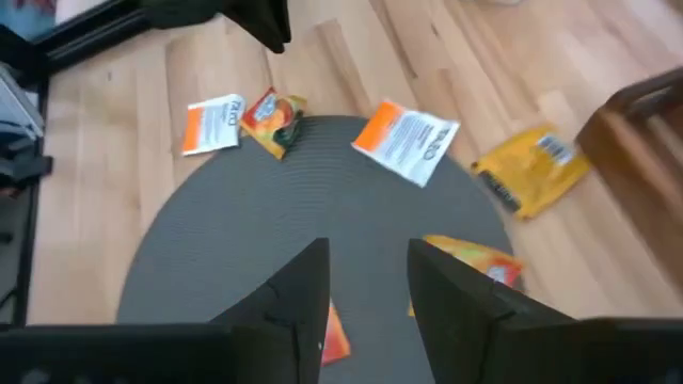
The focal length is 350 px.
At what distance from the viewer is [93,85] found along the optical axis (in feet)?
1.584

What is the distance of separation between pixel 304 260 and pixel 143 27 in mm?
550

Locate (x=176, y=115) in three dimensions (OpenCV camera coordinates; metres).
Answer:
(-0.197, -0.095, 0.419)

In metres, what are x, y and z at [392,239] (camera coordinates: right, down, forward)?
(0.046, 0.039, 0.298)

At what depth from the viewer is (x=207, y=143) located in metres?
0.385

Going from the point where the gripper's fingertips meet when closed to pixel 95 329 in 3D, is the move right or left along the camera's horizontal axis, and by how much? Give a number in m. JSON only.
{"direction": "left", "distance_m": 0.035}

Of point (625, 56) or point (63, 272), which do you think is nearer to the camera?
point (625, 56)

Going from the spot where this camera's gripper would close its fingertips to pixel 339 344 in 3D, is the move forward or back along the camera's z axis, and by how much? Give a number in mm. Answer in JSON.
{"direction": "forward", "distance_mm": 167}

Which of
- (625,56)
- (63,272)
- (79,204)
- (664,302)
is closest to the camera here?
(664,302)

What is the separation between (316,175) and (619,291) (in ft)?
0.842

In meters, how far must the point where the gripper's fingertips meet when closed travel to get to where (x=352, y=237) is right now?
0.199

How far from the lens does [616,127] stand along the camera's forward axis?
0.778 ft

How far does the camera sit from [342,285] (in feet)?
0.967

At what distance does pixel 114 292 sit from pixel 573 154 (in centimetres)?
44.5

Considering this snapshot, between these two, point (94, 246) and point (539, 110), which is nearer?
point (539, 110)

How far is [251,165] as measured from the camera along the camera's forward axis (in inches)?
14.25

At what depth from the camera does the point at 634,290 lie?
24.2 centimetres

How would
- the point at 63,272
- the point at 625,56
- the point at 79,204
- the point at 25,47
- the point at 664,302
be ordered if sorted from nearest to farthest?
the point at 664,302 → the point at 625,56 → the point at 63,272 → the point at 79,204 → the point at 25,47

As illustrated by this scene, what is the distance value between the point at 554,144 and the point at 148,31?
0.532m

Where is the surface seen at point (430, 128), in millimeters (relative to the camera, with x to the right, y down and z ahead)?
(84, -60, 317)

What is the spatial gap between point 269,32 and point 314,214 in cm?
16.6

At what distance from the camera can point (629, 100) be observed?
0.232 metres

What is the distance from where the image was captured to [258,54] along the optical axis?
1.372 ft

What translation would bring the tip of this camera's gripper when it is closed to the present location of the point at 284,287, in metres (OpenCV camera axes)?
(-0.022, 0.001, -0.038)

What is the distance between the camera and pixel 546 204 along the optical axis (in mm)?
272

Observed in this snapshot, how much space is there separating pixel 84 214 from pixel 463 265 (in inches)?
17.96

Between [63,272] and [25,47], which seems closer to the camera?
[63,272]
